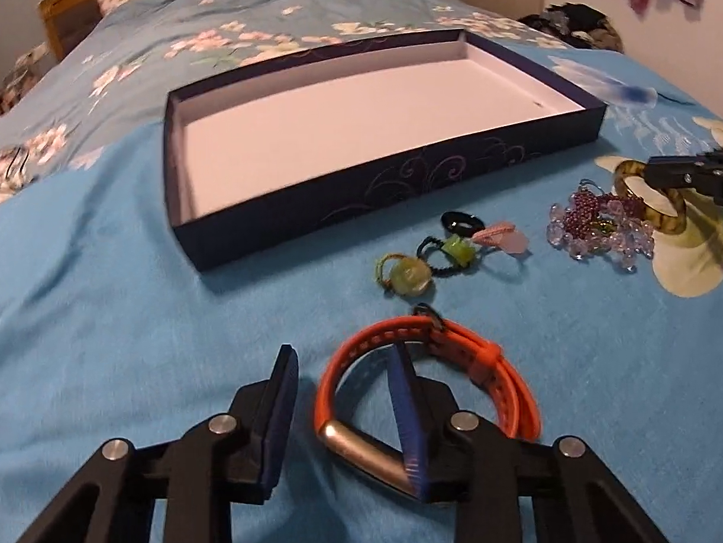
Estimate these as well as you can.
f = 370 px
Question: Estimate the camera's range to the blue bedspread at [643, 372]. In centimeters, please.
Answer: Approximately 11.3 cm.

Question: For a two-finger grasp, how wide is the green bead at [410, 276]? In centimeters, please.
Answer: That'd be about 1.8 cm.

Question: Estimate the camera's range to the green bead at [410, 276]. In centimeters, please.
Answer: Depth: 15.2 cm.

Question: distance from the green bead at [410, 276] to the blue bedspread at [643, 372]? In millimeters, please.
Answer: Roughly 118 mm.

